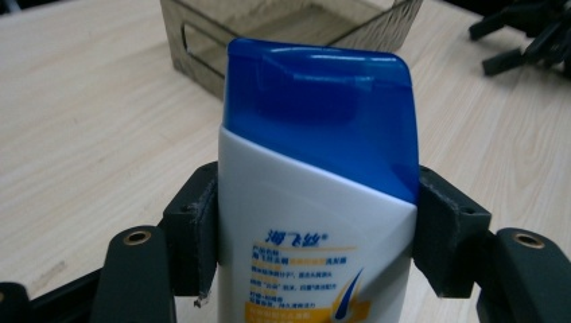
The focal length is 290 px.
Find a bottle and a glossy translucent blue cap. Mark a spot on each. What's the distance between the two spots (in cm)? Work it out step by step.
Bottle: at (318, 148), depth ≈ 6.6 cm
Glossy translucent blue cap: at (319, 102), depth ≈ 6.5 cm
Gap in the image plane ≈ 1.0 cm
Depth gap = 6.6 − 6.5 = 0.1 cm
Distance = √(gap in the image plane² + depth gap²) = √(1.0² + 0.1²) = 1.0 cm
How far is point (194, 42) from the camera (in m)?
0.27
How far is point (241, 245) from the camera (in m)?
0.07
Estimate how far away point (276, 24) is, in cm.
38.2
